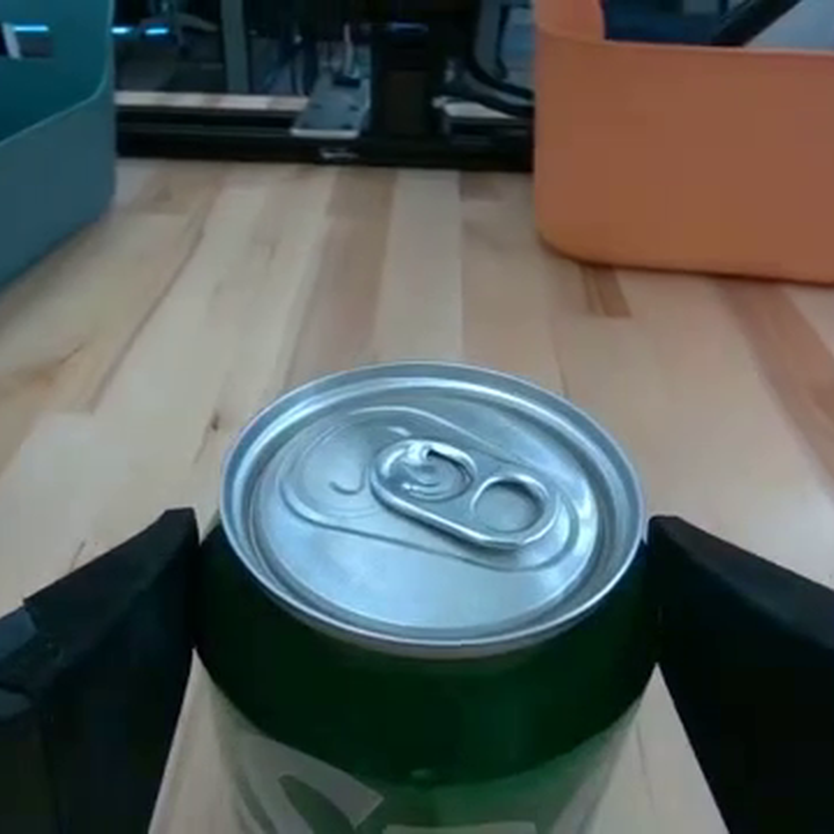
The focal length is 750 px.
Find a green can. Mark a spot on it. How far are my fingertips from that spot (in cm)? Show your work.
Where the fingertips would meet: pixel (426, 555), depth ≈ 11.0 cm
Green can: pixel (429, 647), depth ≈ 8.1 cm
Forward = object depth - fingertip depth = 8.1 - 11.0 = -2.9 cm
Right of the fingertips ≈ -0.2 cm
Down from the fingertips ≈ 0.5 cm
Total distance = √(forward² + right² + down²) = √((-2.9)² + (-0.2)² + 0.5²) = 2.9 cm
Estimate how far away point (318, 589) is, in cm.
8.6
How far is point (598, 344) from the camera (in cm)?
30.6
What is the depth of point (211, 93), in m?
0.557
